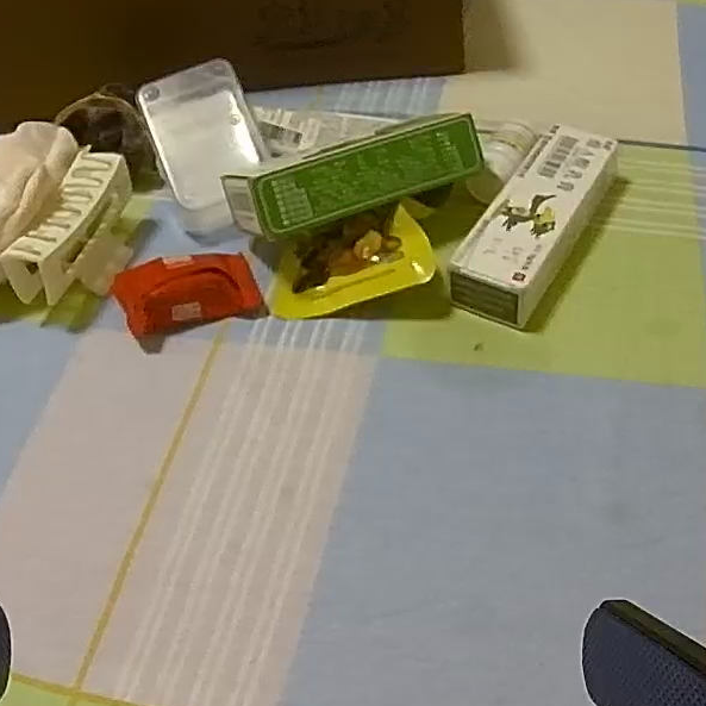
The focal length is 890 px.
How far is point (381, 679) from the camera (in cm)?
30.2
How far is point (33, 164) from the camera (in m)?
0.415
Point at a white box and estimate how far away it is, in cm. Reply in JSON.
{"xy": [512, 255], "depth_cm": 38.4}
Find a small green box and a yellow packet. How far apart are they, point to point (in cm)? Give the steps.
Small green box: pixel (327, 185), depth ≈ 39.3 cm
Yellow packet: pixel (367, 255), depth ≈ 40.4 cm
Offset in the image plane ≈ 3.5 cm
Depth offset = 40.4 − 39.3 = 1.1 cm
Total distance = √(offset in the image plane² + depth offset²) = √(3.5² + 1.1²) = 3.7 cm
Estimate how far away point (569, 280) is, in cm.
40.6
